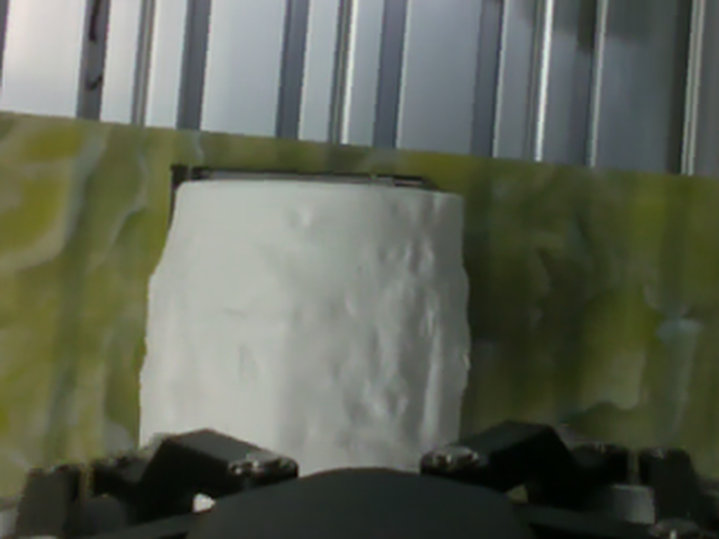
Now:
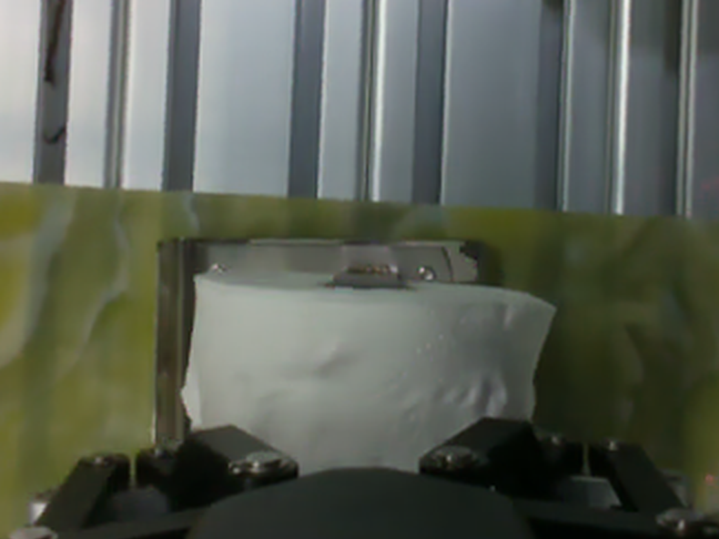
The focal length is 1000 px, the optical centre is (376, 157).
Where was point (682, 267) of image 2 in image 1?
[587, 206]
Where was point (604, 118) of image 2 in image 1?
[530, 86]
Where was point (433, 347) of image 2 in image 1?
[365, 224]
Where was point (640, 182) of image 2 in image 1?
[555, 142]
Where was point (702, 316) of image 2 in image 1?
[602, 246]
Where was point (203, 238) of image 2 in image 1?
[207, 166]
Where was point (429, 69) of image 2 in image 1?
[391, 42]
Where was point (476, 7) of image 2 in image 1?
out of view
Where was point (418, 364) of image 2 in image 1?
[353, 235]
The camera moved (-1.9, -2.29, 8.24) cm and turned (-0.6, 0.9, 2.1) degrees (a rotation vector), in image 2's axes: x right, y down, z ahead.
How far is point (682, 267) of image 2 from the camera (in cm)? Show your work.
Match in image 1: (587, 206)
Lens distortion: small
Corrected for the turn = (587, 206) rotated by (0.6, -0.9, -2.1) degrees = (572, 188)
Parallax in x = 572 - 682 = -110 px
Pixels from centre = 572 - 376 = 196 px
Depth = (focal length · move right - pixels from centre · move ahead) / parallax = (1000 · (-1.9) - 196 · 8.24) / (-110) = (-1900 - 1615.04) / (-110) = -3515.04 / (-110) = 32.0 cm
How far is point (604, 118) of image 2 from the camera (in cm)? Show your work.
Match in image 1: (530, 86)
Lens distortion: small
Corrected for the turn = (530, 86) rotated by (0.6, -0.9, -2.1) degrees = (511, 70)
Parallax in x = 511 - 604 = -93 px
Pixels from centre = 511 - 376 = 135 px
Depth = (focal length · move right - pixels from centre · move ahead) / parallax = (1000 · (-1.9) - 135 · 8.24) / (-93) = (-1900 - 1112.4) / (-93) = -3012.4 / (-93) = 32.4 cm
